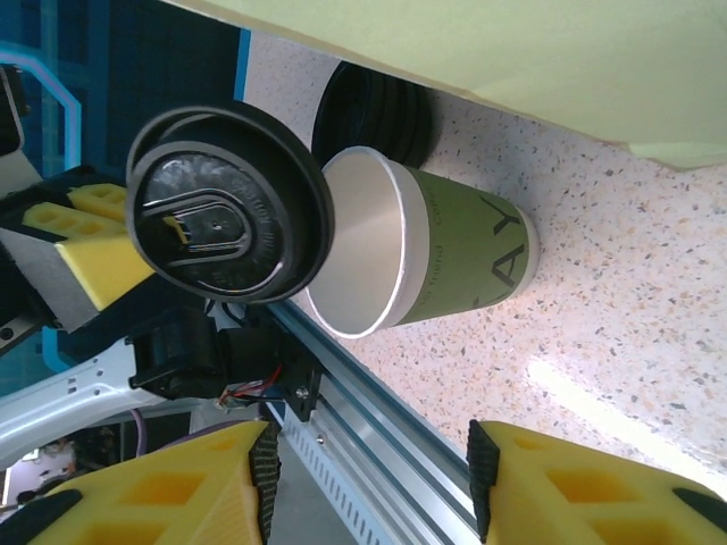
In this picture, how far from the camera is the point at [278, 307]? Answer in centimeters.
53.3 centimeters

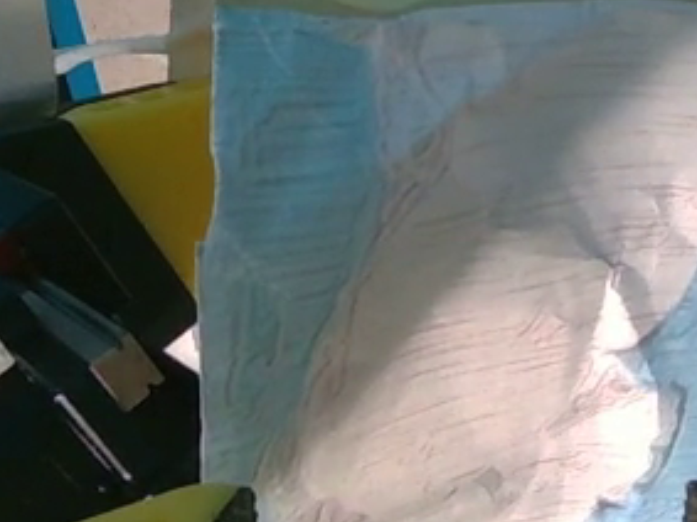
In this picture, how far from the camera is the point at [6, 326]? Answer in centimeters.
14.7 centimeters

